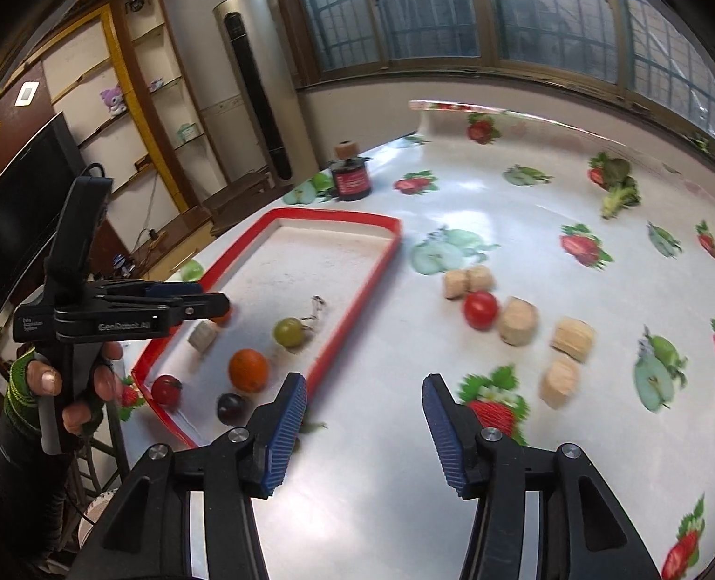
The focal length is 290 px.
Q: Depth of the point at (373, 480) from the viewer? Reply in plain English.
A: Looking through the camera, the point at (373, 480) is about 0.16 m away.
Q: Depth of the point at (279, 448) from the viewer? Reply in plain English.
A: Looking through the camera, the point at (279, 448) is about 0.08 m away.
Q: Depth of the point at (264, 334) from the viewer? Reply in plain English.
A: Looking through the camera, the point at (264, 334) is about 0.28 m away.
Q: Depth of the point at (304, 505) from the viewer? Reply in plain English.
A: Looking through the camera, the point at (304, 505) is about 0.16 m away.
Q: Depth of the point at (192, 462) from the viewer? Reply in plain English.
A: Looking through the camera, the point at (192, 462) is about 0.06 m away.
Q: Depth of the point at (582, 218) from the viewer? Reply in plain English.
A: Looking through the camera, the point at (582, 218) is about 0.30 m away.
